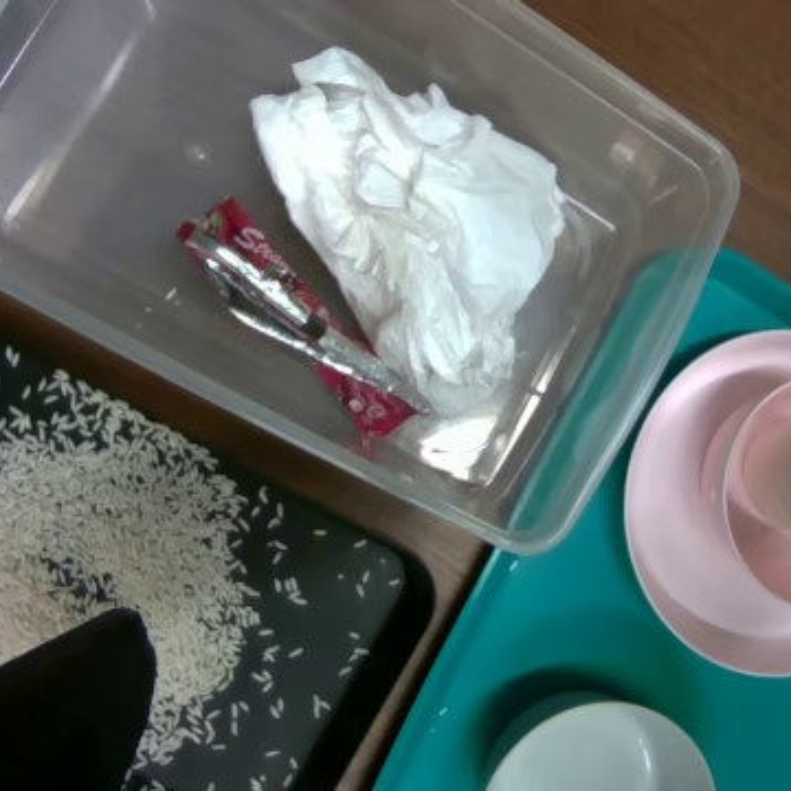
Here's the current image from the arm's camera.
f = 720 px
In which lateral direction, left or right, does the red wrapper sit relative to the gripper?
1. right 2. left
2

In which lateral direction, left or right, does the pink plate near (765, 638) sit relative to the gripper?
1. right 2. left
1

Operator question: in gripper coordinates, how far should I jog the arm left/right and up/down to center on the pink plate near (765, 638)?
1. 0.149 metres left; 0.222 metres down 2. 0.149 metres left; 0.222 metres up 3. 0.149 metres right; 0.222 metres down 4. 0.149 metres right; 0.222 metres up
3

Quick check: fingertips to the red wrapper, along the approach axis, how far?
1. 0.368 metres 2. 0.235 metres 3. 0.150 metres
2

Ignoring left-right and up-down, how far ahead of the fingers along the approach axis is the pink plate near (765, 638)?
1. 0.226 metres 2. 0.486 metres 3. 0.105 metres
1

